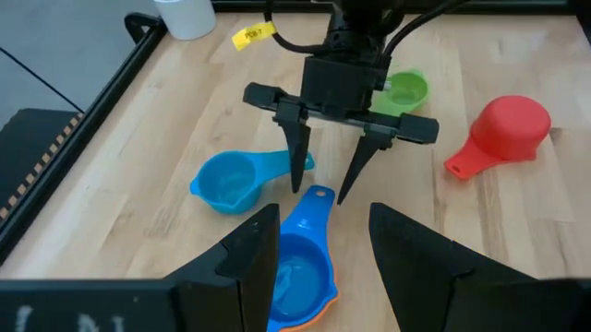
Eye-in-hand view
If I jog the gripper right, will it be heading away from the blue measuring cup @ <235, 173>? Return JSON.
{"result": true}

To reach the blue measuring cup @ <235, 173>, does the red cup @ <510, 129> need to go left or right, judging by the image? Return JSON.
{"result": "left"}

